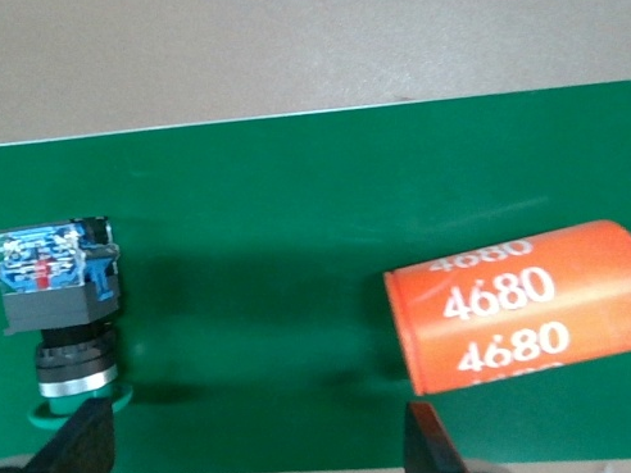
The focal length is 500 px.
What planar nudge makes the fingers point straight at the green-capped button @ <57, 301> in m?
left: 0.077 metres, up: 0.032 metres
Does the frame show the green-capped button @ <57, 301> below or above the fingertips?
above
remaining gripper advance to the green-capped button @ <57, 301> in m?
0.023 metres
